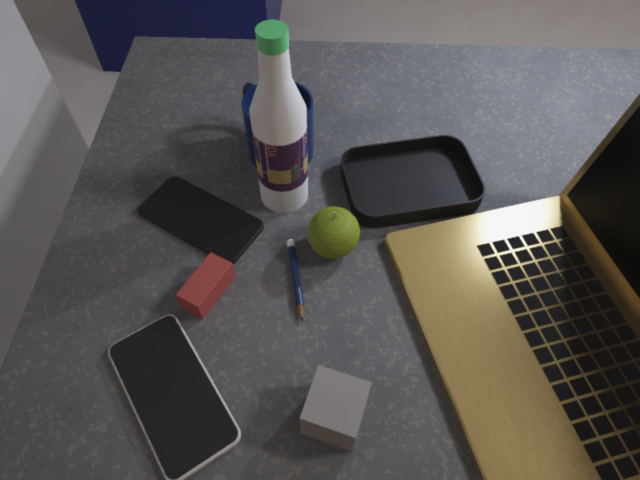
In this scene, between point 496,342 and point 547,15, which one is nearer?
point 496,342

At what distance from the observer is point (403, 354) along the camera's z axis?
0.528m

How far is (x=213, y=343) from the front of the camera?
53.4 centimetres

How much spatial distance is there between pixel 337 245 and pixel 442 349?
0.154 metres

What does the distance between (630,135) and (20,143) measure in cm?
87.3

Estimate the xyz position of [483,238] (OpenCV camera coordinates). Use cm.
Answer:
(19.2, -0.2, 59.8)

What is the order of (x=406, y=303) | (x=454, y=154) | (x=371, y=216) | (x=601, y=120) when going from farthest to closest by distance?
(x=601, y=120) > (x=454, y=154) > (x=371, y=216) > (x=406, y=303)

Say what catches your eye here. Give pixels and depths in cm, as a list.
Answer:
- pen (295, 277): 57.0 cm
- tray (410, 181): 66.0 cm

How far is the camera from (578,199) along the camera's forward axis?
609 mm

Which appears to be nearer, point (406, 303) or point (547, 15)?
point (406, 303)

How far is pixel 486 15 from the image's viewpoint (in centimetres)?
196.9

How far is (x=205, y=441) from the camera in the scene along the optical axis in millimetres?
470

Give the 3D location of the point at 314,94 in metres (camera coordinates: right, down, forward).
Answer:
(-0.008, -0.217, 0.761)

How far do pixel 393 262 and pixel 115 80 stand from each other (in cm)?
149.8

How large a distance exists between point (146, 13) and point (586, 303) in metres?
1.520

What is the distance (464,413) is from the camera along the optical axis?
483 millimetres

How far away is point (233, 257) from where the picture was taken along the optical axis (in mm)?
585

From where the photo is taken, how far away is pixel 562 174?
2.207ft
